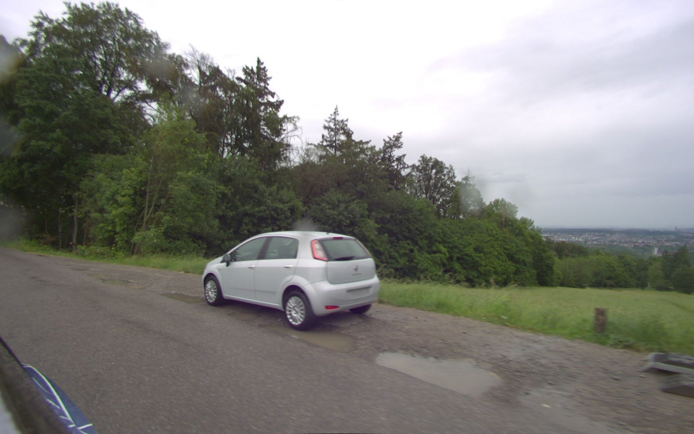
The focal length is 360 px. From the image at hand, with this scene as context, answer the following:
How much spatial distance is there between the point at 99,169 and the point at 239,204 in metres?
10.9

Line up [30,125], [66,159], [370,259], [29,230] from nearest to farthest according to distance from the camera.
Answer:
[370,259] → [30,125] → [66,159] → [29,230]

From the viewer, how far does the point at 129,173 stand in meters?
26.2

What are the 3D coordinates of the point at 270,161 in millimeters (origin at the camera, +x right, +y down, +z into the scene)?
(-9250, -6877, 47131)

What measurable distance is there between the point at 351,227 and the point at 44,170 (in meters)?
30.3

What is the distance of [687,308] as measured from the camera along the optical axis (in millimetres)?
52303

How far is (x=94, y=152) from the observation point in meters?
34.1

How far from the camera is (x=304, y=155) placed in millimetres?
47538

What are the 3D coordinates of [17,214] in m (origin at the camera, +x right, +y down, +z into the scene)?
(-38.37, -0.14, 42.64)

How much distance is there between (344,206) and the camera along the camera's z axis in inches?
1692

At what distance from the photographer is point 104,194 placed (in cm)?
2416

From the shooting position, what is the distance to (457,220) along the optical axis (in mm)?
78708

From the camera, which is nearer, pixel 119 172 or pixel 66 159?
pixel 119 172

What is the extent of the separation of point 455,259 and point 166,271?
53.5 meters

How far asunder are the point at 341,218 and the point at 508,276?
158 ft

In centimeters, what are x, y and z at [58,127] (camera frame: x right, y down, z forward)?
(-2402, -730, 3061)

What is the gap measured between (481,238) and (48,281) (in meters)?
67.2

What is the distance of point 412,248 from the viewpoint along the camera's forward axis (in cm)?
4987

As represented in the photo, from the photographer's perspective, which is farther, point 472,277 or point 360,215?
point 472,277

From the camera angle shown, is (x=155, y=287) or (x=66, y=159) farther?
(x=66, y=159)

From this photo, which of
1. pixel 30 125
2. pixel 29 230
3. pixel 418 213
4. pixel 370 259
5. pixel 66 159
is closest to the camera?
pixel 370 259

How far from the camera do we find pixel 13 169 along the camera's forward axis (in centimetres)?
3305

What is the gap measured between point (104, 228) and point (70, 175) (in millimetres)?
7090
